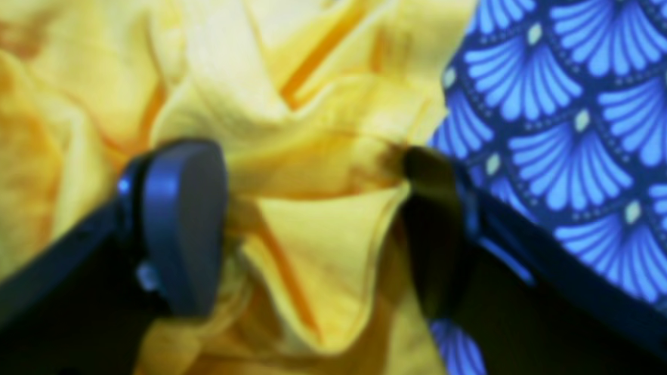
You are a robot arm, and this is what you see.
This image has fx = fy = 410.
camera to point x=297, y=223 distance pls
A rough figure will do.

From the lens, point x=297, y=223 is about 9 cm away.

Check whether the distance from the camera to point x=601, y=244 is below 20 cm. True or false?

True.

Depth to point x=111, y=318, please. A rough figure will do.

Point x=111, y=318 has a depth from the camera of 7 cm.

